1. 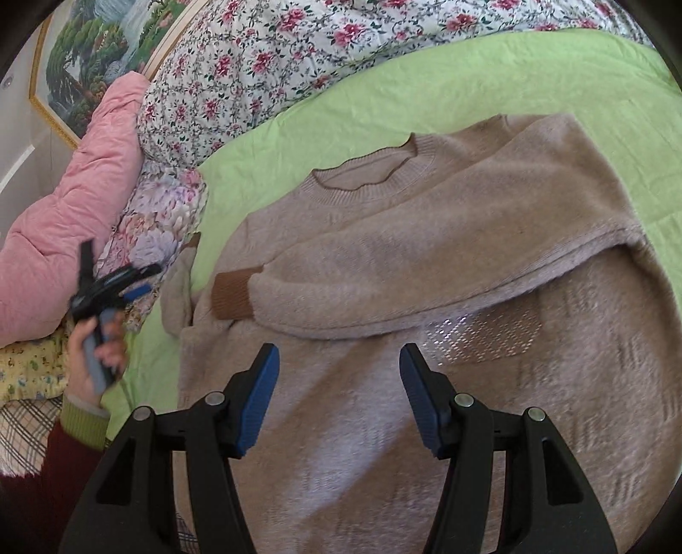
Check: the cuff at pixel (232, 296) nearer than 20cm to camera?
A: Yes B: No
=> B
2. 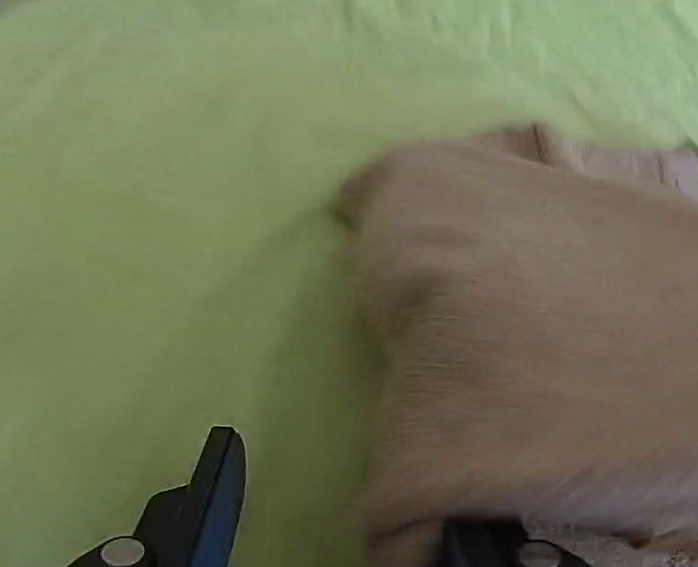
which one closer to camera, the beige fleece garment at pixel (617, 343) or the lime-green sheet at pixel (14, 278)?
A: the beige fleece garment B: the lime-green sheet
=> A
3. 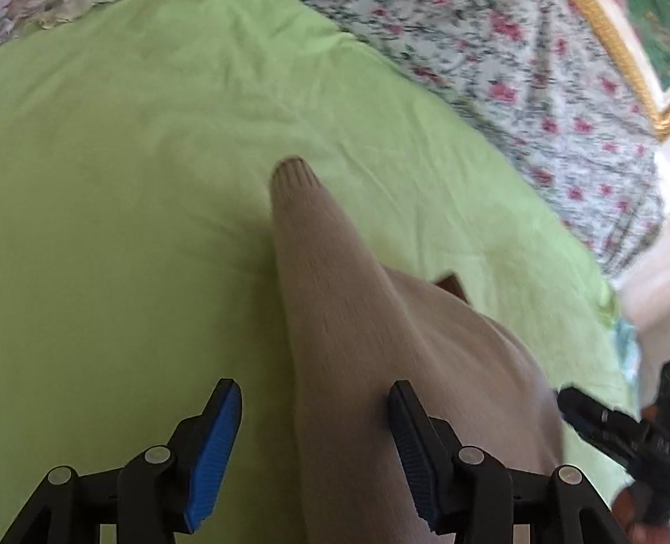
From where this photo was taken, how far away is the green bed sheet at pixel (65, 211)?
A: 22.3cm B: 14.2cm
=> B
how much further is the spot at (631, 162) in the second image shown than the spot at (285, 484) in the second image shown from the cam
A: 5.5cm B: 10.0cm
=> B
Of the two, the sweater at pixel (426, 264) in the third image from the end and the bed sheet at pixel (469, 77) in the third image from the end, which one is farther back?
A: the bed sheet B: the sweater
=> A
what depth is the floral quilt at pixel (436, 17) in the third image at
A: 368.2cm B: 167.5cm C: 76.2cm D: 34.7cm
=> D
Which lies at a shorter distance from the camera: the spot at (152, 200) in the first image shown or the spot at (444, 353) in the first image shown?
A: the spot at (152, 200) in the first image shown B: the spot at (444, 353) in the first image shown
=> B
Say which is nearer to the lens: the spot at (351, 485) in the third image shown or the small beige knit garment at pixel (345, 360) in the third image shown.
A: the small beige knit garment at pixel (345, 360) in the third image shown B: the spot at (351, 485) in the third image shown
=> B
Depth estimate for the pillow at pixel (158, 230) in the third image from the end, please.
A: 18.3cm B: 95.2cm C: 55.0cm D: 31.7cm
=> C
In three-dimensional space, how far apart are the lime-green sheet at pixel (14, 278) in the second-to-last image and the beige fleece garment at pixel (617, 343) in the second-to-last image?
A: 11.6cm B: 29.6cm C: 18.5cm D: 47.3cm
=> C
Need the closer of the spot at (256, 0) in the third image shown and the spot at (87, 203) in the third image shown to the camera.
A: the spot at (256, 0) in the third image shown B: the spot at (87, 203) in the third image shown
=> B
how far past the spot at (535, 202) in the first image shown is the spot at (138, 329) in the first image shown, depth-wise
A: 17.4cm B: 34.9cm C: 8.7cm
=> B
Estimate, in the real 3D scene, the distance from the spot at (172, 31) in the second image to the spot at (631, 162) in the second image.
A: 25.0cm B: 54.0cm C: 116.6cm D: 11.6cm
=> A
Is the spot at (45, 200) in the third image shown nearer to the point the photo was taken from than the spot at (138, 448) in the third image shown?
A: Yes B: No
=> B
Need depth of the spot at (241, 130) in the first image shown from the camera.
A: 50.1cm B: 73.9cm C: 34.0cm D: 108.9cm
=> A
